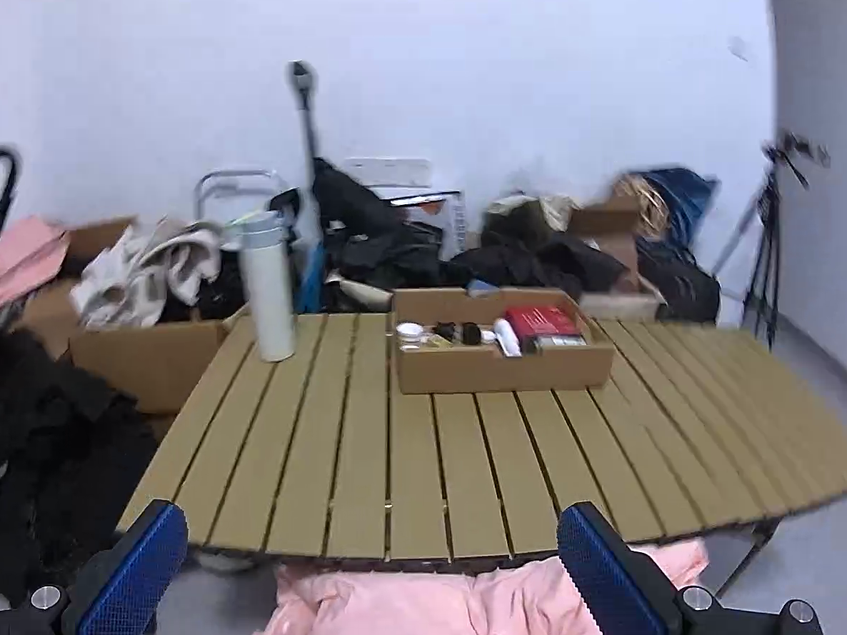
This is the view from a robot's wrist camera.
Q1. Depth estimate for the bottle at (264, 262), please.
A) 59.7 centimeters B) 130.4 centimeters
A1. A)

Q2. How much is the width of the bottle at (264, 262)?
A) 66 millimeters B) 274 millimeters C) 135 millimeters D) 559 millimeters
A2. A)

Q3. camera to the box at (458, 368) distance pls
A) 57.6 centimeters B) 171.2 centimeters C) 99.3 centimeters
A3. A)

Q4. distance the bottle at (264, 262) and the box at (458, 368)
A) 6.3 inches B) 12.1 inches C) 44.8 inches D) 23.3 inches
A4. B)

